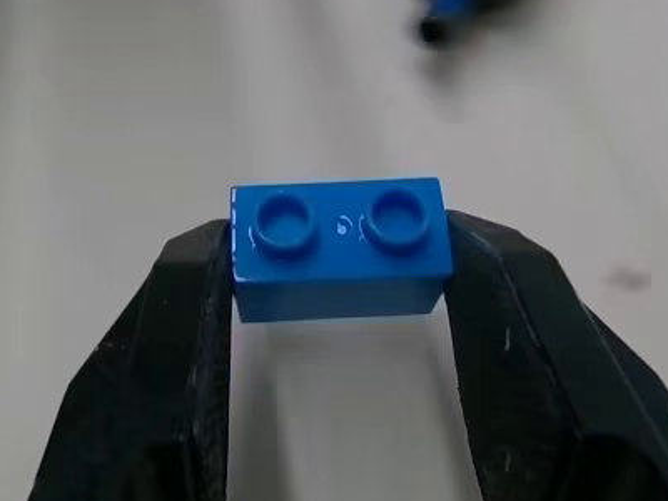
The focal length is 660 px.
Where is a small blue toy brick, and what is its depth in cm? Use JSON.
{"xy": [339, 247], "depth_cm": 9.2}
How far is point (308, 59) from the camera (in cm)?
18.0
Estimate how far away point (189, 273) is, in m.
0.079
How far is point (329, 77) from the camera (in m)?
0.177
